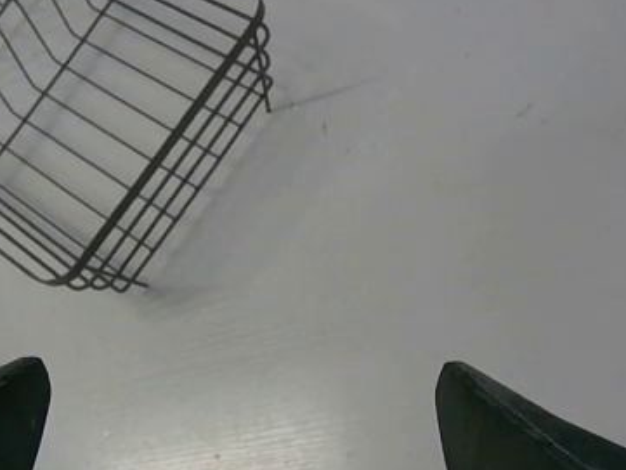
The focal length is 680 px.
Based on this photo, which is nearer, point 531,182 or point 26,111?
point 531,182

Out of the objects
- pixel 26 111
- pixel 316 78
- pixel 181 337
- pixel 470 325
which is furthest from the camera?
pixel 26 111

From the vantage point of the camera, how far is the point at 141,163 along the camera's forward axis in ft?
1.89

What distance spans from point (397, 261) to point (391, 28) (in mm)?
194

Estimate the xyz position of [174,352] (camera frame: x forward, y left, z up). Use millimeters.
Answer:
(514, 107, -91)

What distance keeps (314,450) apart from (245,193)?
206mm

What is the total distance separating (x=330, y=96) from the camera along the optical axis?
0.56 metres

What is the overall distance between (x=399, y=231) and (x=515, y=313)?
99 millimetres

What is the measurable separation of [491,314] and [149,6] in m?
0.41

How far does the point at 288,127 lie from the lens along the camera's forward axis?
0.55 meters

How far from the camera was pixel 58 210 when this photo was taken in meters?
0.58

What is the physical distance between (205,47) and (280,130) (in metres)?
0.11

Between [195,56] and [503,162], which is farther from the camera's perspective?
[195,56]

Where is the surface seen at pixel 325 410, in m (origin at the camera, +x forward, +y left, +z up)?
(0.473, -0.008, -0.123)

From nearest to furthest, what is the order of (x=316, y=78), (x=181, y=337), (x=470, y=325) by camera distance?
(x=470, y=325)
(x=181, y=337)
(x=316, y=78)

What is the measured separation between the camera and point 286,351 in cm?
49.4

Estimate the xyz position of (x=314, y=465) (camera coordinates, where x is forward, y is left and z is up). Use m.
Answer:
(0.462, -0.001, -0.160)

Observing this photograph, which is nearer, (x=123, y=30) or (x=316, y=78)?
(x=316, y=78)

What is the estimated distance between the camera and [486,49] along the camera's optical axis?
53.5 centimetres

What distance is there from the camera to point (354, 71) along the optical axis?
1.824ft

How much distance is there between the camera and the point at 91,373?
1.722 ft

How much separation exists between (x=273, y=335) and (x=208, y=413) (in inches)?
2.95

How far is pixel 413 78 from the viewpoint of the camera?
1.777 ft
